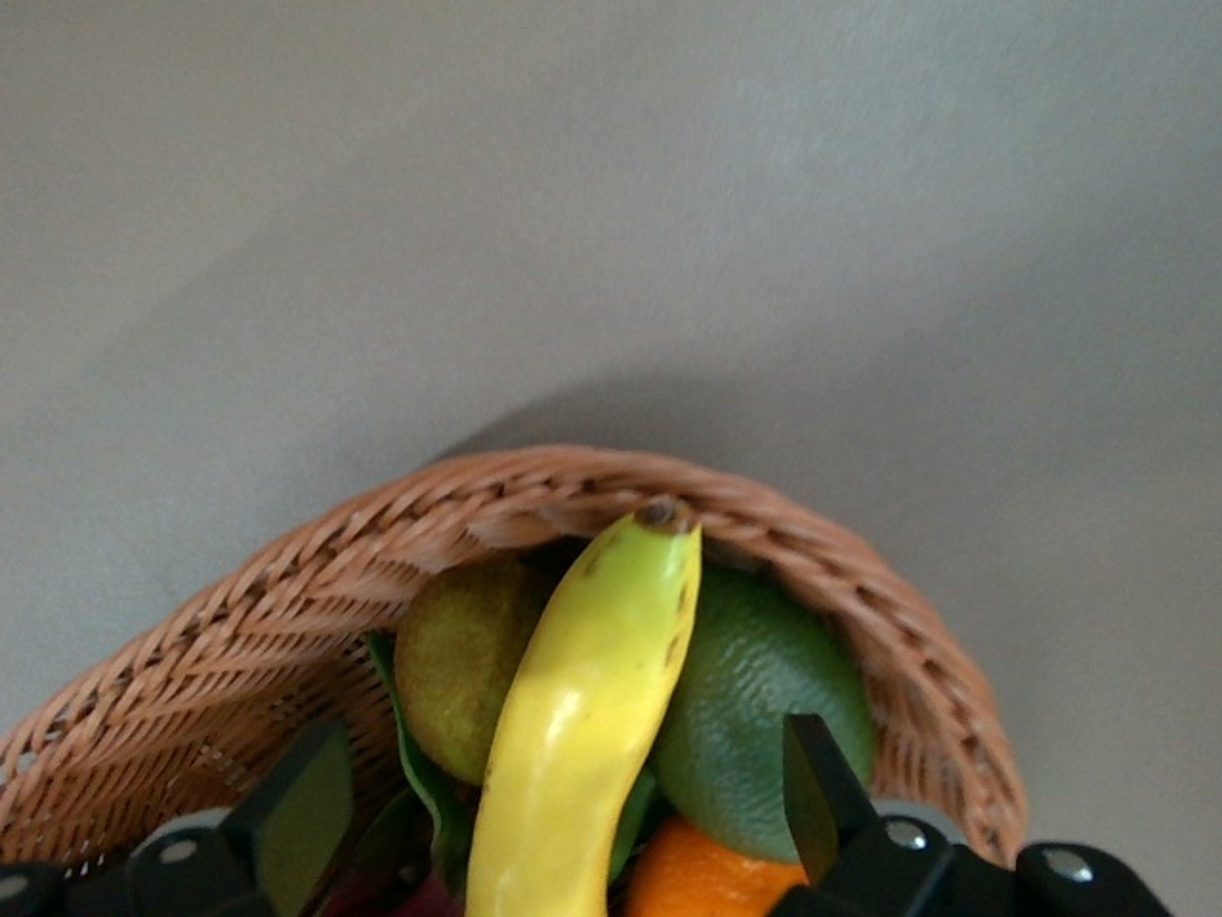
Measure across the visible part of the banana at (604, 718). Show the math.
Real size: about 3.8 cm
Edges: (511, 689), (656, 735)
Size in pixels = sqrt((656 - 511)^2 + (735 - 689)^2) = 152 px
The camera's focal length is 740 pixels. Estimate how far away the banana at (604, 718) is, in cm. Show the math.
Depth = focal length * real size / size in pixels = 740 * 3.8 / 152 = 18.5 cm
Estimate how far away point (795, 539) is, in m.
0.18
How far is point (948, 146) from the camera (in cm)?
22.5
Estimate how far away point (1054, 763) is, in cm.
26.2
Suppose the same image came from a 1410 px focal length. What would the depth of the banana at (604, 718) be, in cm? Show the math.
Depth = focal length * real size / size in pixels = 1410 * 3.8 / 152 = 35.2 cm
